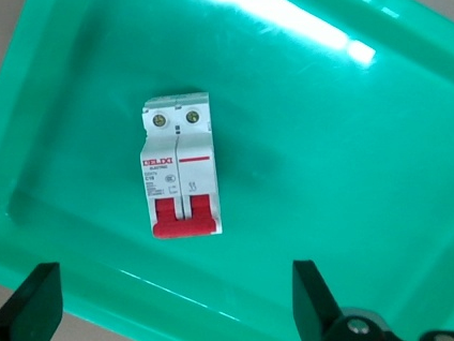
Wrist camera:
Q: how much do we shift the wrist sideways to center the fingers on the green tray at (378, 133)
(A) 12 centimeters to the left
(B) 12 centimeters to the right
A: B
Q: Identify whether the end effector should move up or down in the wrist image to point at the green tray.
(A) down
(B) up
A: B
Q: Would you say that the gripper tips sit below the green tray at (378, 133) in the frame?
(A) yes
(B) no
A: A
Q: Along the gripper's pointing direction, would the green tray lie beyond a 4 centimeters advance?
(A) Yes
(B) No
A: A
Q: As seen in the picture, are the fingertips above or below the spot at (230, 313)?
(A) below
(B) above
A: B
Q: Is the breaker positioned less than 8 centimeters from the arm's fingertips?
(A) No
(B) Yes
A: B
